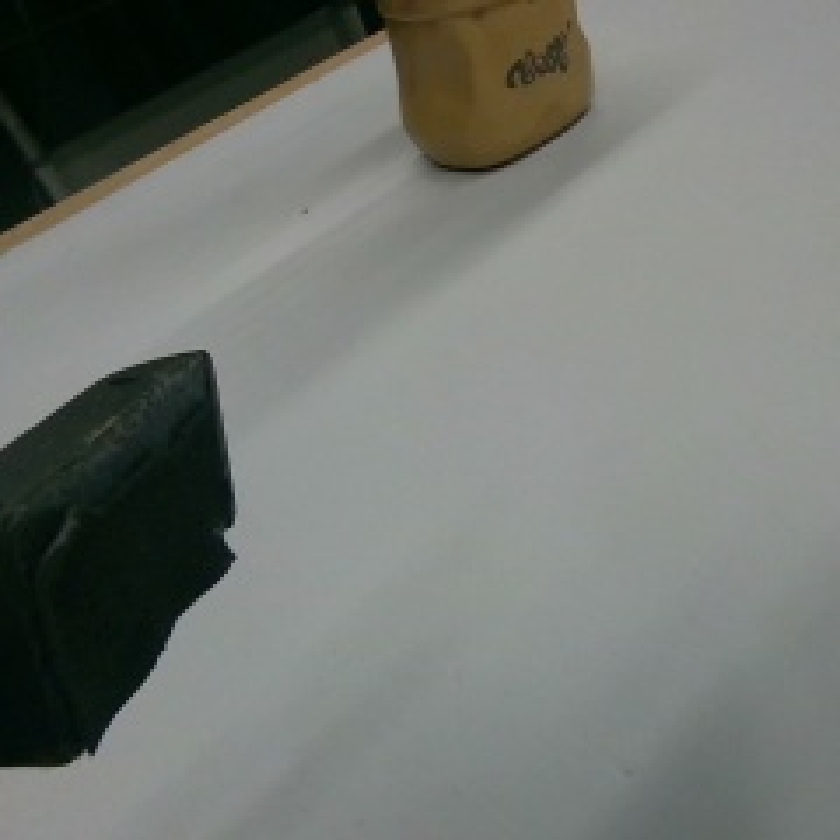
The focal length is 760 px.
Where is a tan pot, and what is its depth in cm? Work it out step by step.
Pixel: (495, 68)
Edges: (400, 84), (593, 84)
Size in the image = 593 - 400 = 193 px
Real size: about 8.0 cm
Depth = focal length * real size / size in the image = 760 * 8.0 / 193 = 31.5 cm
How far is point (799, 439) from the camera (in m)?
0.176
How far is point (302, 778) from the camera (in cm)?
14.5
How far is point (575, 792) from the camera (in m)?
0.131
